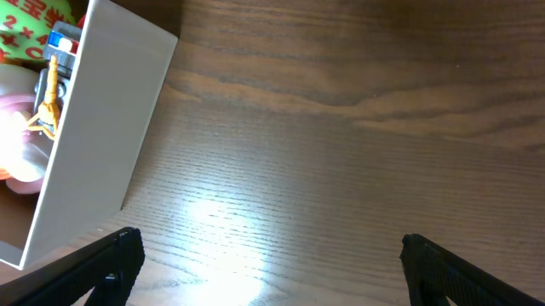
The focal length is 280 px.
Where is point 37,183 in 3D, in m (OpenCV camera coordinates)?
(-0.194, 0.026, 0.229)

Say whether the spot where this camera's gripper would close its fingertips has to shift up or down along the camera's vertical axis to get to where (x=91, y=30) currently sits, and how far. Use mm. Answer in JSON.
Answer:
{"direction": "up", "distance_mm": 107}

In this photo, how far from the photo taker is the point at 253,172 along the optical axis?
0.26 meters

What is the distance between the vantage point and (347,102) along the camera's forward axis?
24.4cm

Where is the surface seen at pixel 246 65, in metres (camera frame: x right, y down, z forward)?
(-0.021, -0.078, 0.249)

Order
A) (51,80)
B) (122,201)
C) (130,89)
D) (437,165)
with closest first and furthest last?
(51,80)
(130,89)
(437,165)
(122,201)

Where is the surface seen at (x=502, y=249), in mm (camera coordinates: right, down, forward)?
(213, 89, 250)

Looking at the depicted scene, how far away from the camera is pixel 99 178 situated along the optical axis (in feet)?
0.73

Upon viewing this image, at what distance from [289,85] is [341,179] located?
9.9 centimetres

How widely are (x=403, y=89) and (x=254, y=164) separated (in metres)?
0.15

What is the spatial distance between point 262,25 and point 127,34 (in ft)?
0.36

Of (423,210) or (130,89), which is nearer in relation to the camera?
(130,89)

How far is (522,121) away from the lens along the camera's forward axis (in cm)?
23.2

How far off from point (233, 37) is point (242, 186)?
13.7 centimetres

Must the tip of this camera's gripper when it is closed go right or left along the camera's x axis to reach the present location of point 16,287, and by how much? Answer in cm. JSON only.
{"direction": "left", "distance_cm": 5.5}

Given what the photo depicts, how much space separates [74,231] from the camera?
21.9 cm

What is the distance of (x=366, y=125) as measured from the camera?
24.6cm

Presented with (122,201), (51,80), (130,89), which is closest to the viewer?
(51,80)

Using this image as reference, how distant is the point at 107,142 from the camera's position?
22.0 cm

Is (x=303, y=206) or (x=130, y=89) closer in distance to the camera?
(x=130, y=89)

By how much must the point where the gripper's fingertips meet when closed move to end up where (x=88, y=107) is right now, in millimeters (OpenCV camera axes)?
(-123, -65, 92)

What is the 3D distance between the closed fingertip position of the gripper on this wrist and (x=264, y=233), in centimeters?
18.3

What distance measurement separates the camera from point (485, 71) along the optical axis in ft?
0.75

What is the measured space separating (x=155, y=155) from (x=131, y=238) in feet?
0.63

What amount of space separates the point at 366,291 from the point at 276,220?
11.4 cm

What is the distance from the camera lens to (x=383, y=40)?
0.23 meters
